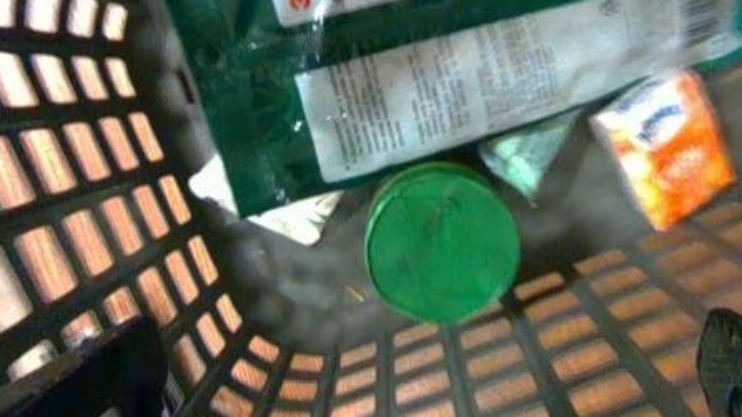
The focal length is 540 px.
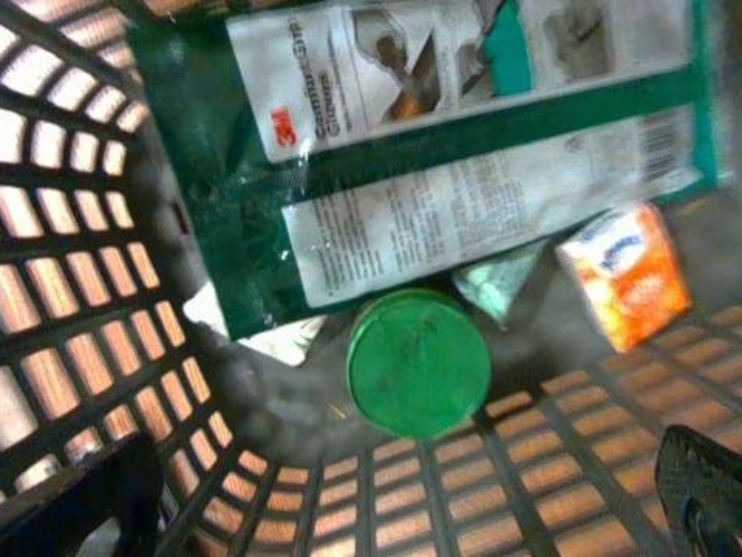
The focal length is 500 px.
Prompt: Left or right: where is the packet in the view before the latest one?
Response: Right.

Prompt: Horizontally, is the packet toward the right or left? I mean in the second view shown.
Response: Right.

